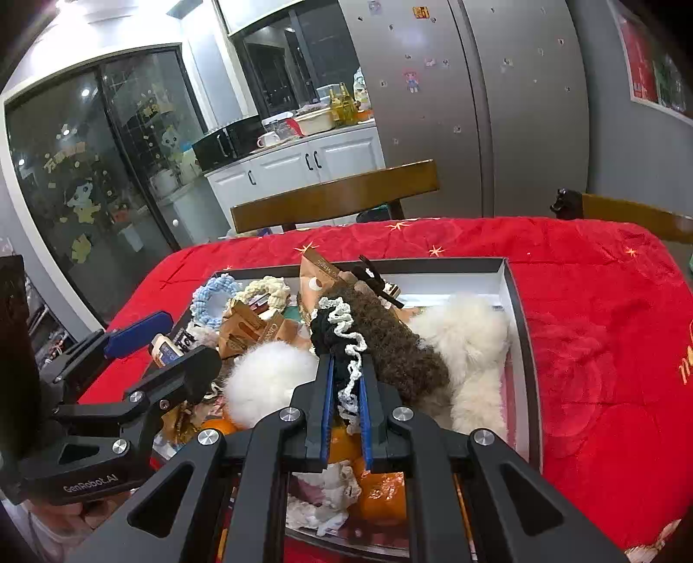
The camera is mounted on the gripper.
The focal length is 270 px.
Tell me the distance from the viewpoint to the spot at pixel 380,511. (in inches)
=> 3.7
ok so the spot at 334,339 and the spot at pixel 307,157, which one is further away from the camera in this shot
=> spot at pixel 307,157
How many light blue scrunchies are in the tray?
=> One
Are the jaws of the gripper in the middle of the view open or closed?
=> Nearly closed, pinching something
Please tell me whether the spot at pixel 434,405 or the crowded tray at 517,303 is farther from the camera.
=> crowded tray at 517,303
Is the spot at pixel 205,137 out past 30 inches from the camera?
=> yes
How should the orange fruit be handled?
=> Grip gently to avoid bruising it
